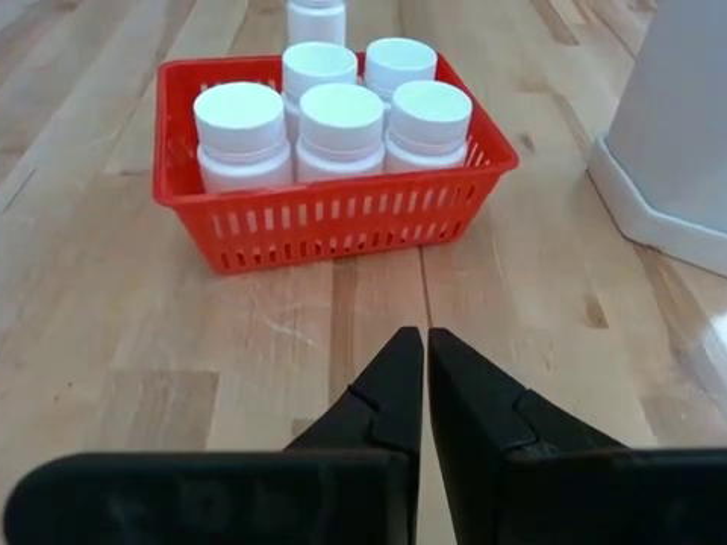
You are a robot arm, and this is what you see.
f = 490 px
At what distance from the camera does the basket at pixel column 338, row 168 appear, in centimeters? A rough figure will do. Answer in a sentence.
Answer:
The distance between the lens and the basket at pixel column 338, row 168 is 21 cm.
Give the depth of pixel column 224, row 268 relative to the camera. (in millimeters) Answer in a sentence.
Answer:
The estimated depth of pixel column 224, row 268 from the camera is 233 mm.
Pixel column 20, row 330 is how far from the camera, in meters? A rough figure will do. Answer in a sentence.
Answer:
Pixel column 20, row 330 appears at a camera distance of 0.21 m.
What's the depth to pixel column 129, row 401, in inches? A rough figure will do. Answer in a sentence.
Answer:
Relative to the camera, pixel column 129, row 401 sits at a depth of 8 in.
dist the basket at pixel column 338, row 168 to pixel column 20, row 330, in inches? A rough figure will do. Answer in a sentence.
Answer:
As the crow flies, the basket at pixel column 338, row 168 to pixel column 20, row 330 is 6 in.
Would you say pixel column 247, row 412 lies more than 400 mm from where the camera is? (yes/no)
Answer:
no
